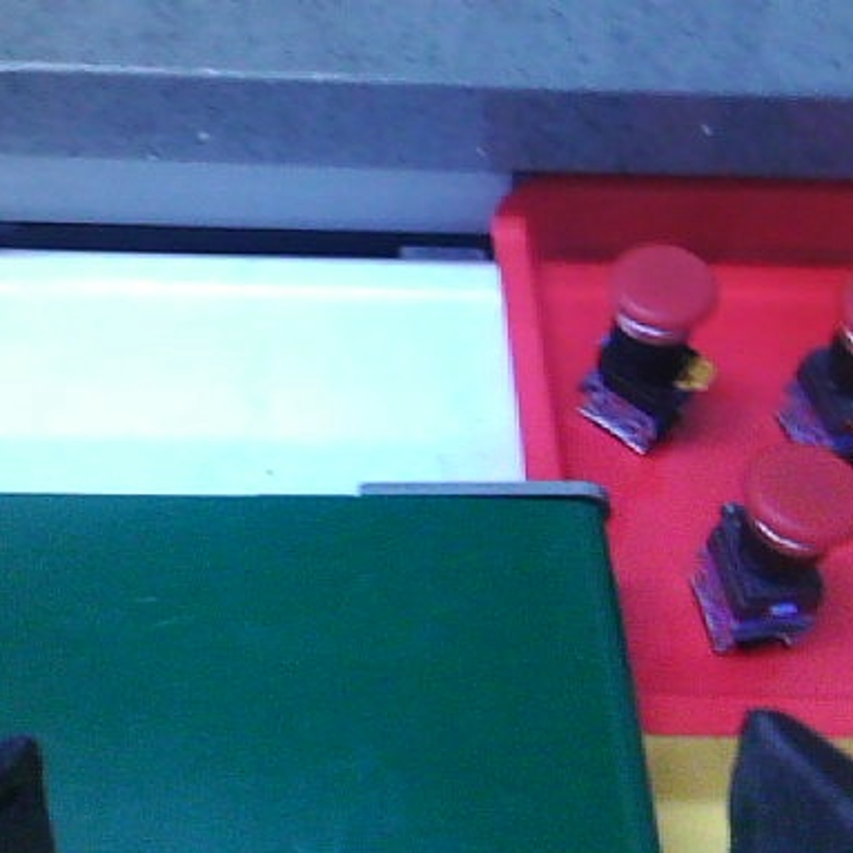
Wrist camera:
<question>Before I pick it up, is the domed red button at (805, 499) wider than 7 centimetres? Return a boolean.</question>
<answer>false</answer>
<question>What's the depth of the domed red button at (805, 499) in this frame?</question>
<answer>33.3 centimetres</answer>
